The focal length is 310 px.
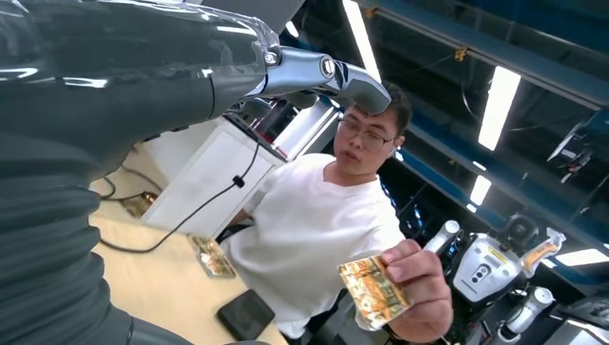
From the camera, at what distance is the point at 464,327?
5.819ft
